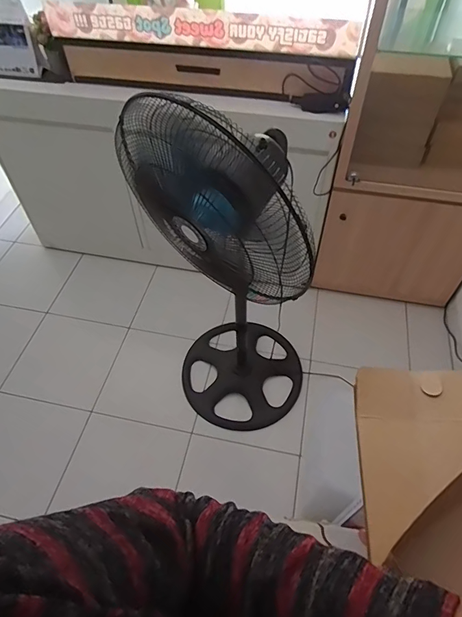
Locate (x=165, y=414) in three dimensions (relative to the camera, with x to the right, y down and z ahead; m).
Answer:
(-0.250, 0.400, 1.520)

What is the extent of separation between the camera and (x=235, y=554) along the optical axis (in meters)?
0.29

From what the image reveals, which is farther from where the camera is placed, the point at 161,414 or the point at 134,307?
the point at 134,307

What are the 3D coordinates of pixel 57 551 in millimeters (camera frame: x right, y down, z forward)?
(-92, 129, 213)

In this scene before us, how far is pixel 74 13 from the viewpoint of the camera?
1.28m

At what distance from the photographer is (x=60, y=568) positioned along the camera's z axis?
0.665ft

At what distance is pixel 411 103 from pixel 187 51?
735mm

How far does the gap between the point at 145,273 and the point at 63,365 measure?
0.56 metres

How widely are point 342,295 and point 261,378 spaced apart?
0.57 m

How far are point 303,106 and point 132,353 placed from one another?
1132mm

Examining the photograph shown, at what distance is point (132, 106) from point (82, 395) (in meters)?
1.15

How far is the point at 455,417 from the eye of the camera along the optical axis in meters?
0.39

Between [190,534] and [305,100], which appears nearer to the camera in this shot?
[190,534]

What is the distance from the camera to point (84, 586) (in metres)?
0.20

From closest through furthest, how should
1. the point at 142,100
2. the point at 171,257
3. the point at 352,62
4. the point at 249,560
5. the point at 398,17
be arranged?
the point at 249,560 < the point at 142,100 < the point at 352,62 < the point at 398,17 < the point at 171,257

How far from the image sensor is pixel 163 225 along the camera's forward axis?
2.720ft

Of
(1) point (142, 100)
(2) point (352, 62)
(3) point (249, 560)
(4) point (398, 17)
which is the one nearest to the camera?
(3) point (249, 560)

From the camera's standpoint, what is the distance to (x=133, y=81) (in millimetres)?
1450

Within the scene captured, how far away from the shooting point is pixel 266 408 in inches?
59.73

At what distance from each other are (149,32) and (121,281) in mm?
1029

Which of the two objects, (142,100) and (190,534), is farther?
(142,100)

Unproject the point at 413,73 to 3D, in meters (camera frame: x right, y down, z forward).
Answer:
(0.535, -0.690, 1.174)

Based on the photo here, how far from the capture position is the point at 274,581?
26.6 centimetres
